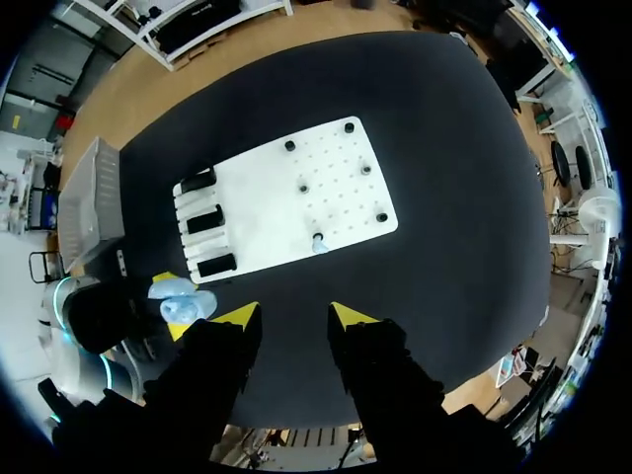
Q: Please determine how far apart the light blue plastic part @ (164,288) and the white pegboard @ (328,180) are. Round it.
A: 0.21 meters
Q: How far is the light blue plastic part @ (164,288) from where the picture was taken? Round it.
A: 0.14 meters
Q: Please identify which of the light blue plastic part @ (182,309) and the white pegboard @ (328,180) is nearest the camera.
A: the light blue plastic part
